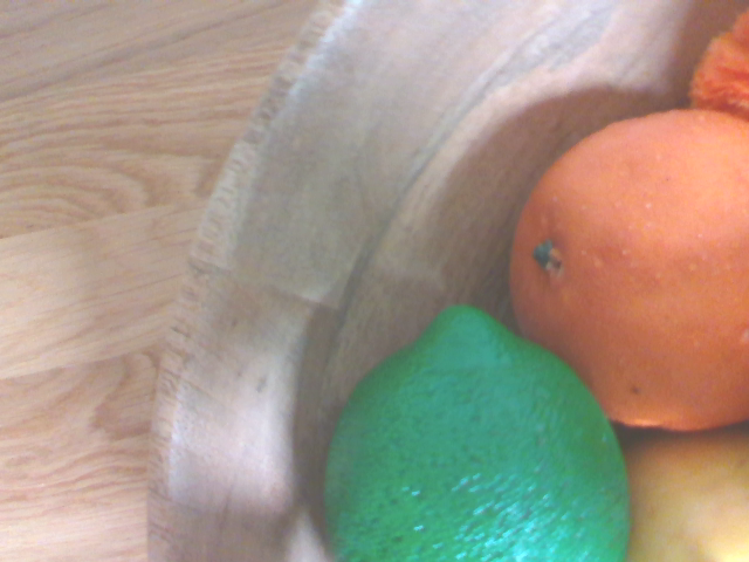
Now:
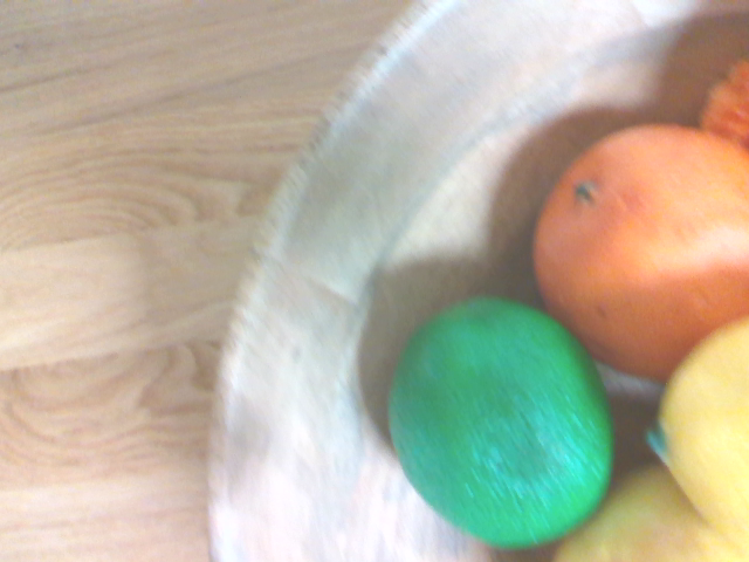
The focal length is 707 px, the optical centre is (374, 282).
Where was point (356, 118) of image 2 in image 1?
[322, 69]
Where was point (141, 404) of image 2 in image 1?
[94, 425]
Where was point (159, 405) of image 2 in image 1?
[117, 426]
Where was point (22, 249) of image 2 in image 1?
out of view
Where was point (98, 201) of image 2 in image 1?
[31, 188]
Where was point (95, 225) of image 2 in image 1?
[28, 217]
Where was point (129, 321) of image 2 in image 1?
[75, 329]
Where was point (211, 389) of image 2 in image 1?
hidden
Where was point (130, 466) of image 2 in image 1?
[87, 498]
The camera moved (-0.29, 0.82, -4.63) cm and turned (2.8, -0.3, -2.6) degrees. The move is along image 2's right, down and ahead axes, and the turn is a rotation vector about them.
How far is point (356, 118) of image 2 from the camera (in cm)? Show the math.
Same point in image 1: (322, 69)
Lens distortion: small
Without the rotation = (322, 69) rotated by (-2.8, 0.3, 2.6) degrees = (335, 104)
Shift in x = 335 - 356 = -21 px
Pixels from centre = 335 - 374 = -39 px
Depth = (focal length * move right - pixels from centre * move ahead) / shift = (707 * (-0.29) - (-39) * (-4.63)) / (-21) = (-205.03 - 180.57) / (-21) = -385.6 / (-21) = 18.4 cm
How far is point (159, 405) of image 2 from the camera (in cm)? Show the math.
Same point in image 1: (117, 426)
Lens distortion: small
Without the rotation = (117, 426) rotated by (-2.8, 0.3, 2.6) degrees = (111, 450)
Shift in x = 111 - 159 = -48 px
Pixels from centre = 111 - 374 = -263 px
Depth = (focal length * move right - pixels from centre * move ahead) / shift = (707 * (-0.29) - (-263) * (-4.63)) / (-48) = (-205.03 - 1217.69) / (-48) = -1422.72 / (-48) = 29.6 cm
